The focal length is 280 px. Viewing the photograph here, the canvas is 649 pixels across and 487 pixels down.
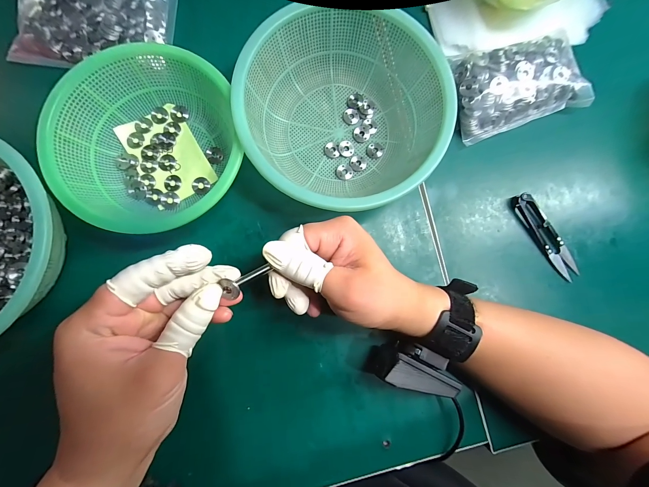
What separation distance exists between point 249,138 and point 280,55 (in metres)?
0.101

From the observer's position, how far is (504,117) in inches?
11.65

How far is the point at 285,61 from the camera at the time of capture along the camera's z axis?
0.272m

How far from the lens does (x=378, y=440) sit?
0.259 metres

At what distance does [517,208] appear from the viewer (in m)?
0.298

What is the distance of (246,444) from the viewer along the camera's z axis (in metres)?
0.252

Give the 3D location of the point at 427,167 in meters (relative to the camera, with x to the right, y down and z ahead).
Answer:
(0.086, -0.064, 0.231)

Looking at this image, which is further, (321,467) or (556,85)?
(556,85)

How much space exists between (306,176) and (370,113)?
10.0cm

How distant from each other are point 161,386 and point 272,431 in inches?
5.65

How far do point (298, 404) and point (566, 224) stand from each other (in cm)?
33.9

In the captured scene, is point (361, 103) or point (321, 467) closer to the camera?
point (321, 467)

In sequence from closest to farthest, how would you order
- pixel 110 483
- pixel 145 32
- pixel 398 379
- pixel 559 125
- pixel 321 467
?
pixel 110 483, pixel 398 379, pixel 321 467, pixel 145 32, pixel 559 125

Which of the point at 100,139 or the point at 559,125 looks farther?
the point at 559,125

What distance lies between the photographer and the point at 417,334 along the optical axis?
21.9 cm

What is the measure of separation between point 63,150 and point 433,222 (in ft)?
1.149

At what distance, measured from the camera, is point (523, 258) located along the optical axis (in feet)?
0.975

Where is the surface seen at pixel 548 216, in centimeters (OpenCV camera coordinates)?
(24.5, -2.9, 30.2)

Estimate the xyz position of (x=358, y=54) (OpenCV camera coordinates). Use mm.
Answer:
(35, -194, 284)

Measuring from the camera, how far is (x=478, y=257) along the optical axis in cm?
29.2

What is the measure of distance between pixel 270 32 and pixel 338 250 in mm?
201

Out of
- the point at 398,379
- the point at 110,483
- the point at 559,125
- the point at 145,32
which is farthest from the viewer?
the point at 559,125

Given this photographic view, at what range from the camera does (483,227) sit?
0.972 ft
